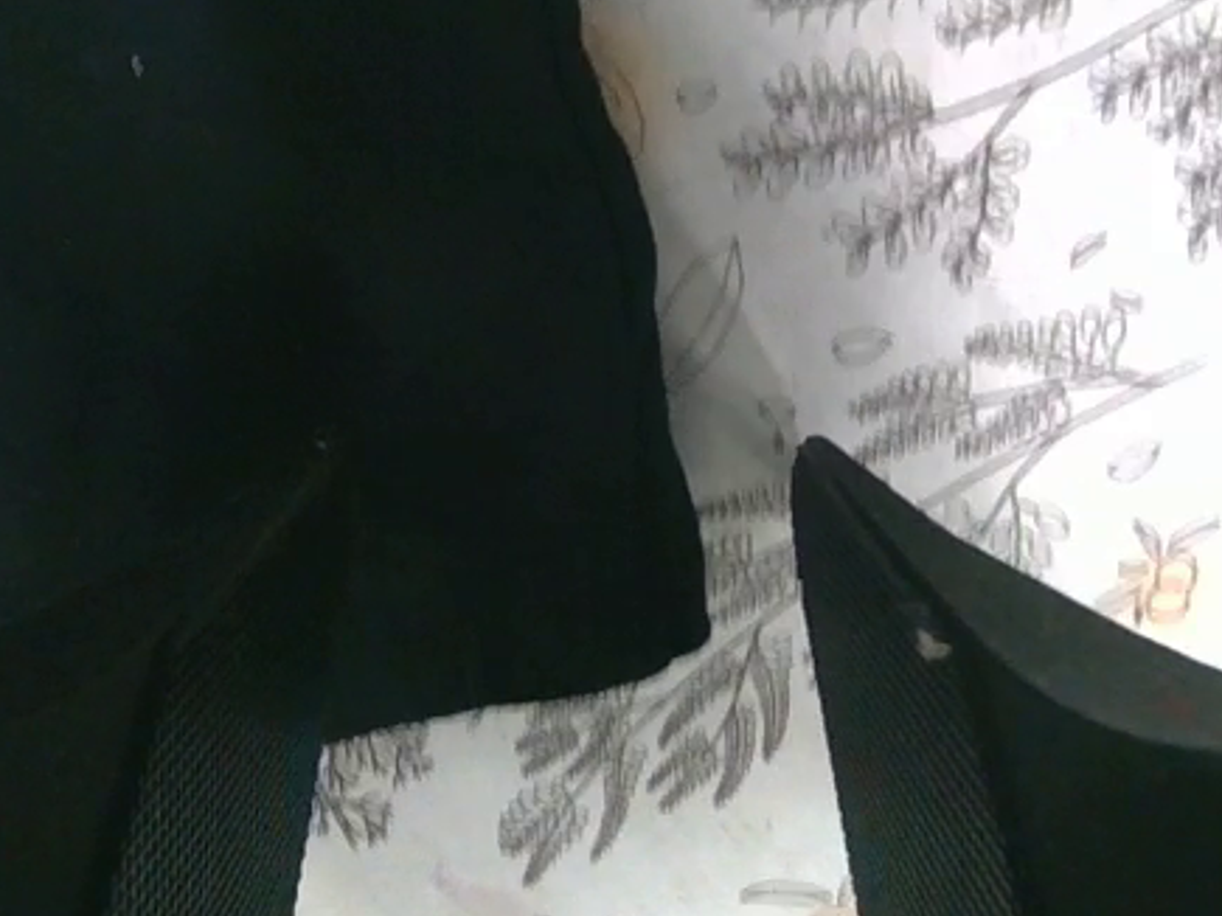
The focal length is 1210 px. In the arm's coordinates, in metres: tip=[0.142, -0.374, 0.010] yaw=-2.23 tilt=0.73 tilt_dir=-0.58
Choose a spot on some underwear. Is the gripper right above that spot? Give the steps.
Underwear: at (495, 467)
Where the gripper would land: (580, 455)
Gap right in the picture ≈ -0.011 m
Gap up in the picture ≈ -0.002 m
Picture right, in the arm's axes = (cos(yaw), sin(yaw)) = (cos(-2.23), sin(-2.23)) = (-0.612, -0.790)
Picture up, in the arm's axes = (-sin(yaw), cos(yaw)) = (0.790, -0.612)
Move = gap right × picture right + gap up × picture up = -0.011 × (-0.612, -0.790) + (-0.002) × (0.790, -0.612) = (0.005, 0.010) m
Goal = tip + move = (0.142, -0.374) + (0.005, 0.010) = (0.147, -0.364) m
Length of the move = √(0.005² + 0.010²) = 0.011 m
Lined up (within 0.02 m)? 0.011 < 0.02, so yes
